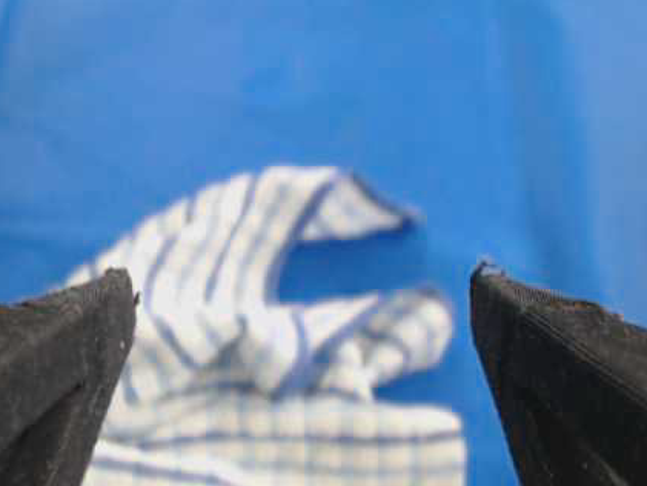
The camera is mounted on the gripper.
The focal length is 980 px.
Q1. Which is further off, the towel seen at column 274, row 420 or the spot at pixel column 550, row 439?
a) the towel seen at column 274, row 420
b) the spot at pixel column 550, row 439
A1. a

Q2. Which is further off, the spot at pixel column 238, row 20 or the spot at pixel column 186, row 217?
a) the spot at pixel column 186, row 217
b) the spot at pixel column 238, row 20
A2. b

Q3. Which is further off, the spot at pixel column 2, row 103 or the spot at pixel column 137, row 465?
a) the spot at pixel column 2, row 103
b) the spot at pixel column 137, row 465
A3. a

Q4. Which is further off, the spot at pixel column 575, row 23 or the spot at pixel column 286, row 240?
a) the spot at pixel column 286, row 240
b) the spot at pixel column 575, row 23
A4. b

Q5. How far apart are the towel seen at column 274, row 420 and the spot at pixel column 186, row 217 in real space, point to point?
a) 21.2 centimetres
b) 40.1 centimetres
c) 75.7 centimetres
d) 11.2 centimetres
A5. d

Q6. How far apart are the spot at pixel column 550, row 439 and the spot at pixel column 2, row 103 in real space, point to point?
a) 76.2 centimetres
b) 43.5 centimetres
A6. b

